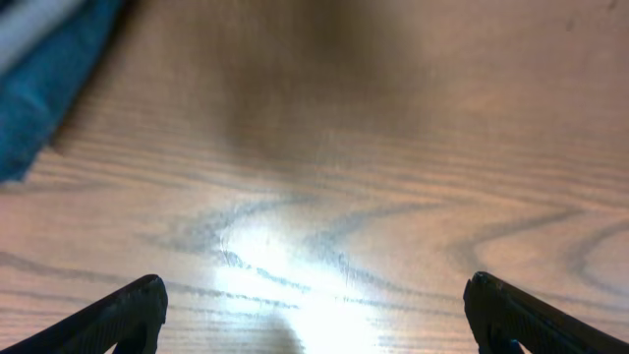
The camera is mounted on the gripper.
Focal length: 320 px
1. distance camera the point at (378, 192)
Around 0.239 metres.
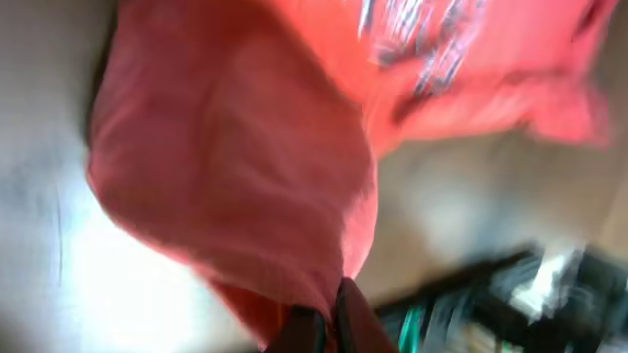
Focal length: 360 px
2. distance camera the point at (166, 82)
Around 0.186 metres.
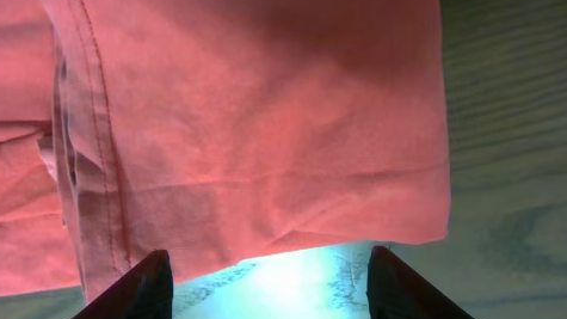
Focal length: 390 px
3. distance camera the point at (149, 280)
Around 0.077 metres.
